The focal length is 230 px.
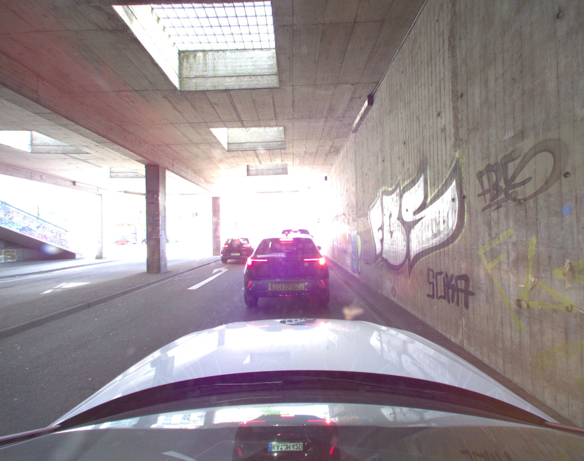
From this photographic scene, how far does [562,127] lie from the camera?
1712 millimetres

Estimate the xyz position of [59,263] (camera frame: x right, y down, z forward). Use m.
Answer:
(-13.72, 1.93, 13.67)

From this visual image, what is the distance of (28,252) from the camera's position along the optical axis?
1464 cm

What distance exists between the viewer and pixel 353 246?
304 inches

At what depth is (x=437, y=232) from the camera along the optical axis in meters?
3.20

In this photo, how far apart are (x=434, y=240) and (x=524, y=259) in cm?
129

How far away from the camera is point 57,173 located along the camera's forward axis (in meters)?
12.0

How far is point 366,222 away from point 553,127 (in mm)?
4601

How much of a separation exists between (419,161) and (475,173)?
119 centimetres

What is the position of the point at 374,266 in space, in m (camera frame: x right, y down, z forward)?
(2.14, 0.91, 5.80)

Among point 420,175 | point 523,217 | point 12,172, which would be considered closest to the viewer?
point 523,217

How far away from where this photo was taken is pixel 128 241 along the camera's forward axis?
148 feet

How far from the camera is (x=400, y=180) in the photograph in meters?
4.28

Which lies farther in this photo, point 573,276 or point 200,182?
point 200,182

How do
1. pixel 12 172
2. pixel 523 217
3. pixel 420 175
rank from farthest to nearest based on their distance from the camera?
pixel 12 172, pixel 420 175, pixel 523 217

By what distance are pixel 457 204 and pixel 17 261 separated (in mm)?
21647

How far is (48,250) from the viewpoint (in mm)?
15112

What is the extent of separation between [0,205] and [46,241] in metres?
2.84

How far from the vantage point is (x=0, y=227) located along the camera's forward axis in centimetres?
1187

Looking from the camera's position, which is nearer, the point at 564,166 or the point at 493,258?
the point at 564,166

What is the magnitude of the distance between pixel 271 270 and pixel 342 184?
6185 millimetres

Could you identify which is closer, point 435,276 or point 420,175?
point 435,276

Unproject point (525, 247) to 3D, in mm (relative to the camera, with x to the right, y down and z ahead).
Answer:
(2084, 152, 1981)
